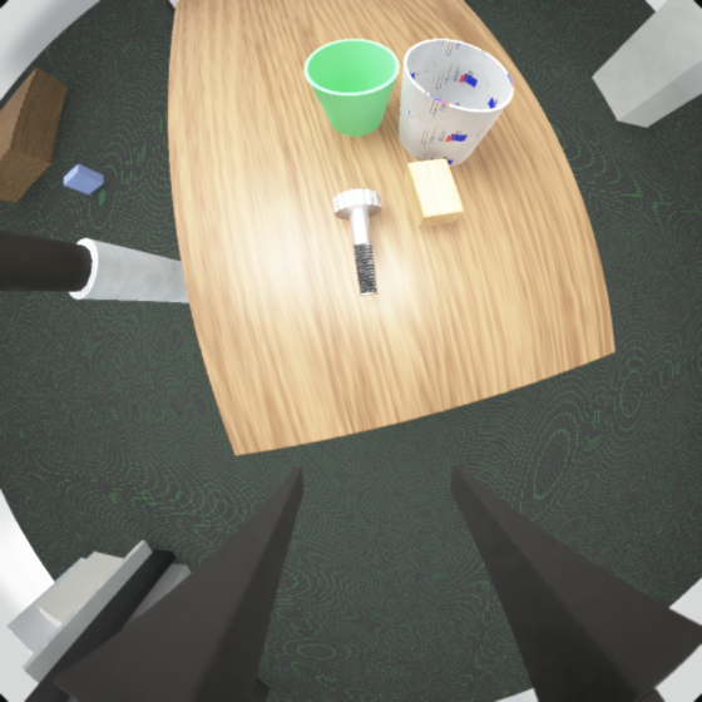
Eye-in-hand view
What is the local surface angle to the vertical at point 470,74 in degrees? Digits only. 2
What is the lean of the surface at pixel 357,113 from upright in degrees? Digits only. 8
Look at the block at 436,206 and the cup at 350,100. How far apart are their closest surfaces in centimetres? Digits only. 7
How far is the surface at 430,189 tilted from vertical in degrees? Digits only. 90
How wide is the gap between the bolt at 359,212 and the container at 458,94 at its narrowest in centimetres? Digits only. 7
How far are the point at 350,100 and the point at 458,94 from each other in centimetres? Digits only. 14
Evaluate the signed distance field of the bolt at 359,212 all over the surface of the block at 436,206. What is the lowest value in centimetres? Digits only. 3
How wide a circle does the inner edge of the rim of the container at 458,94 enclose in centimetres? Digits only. 9
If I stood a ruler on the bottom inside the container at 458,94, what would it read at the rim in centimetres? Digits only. 11
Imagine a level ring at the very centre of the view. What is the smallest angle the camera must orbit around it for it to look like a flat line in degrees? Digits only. 83
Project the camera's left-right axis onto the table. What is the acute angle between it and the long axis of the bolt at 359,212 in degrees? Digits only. 83
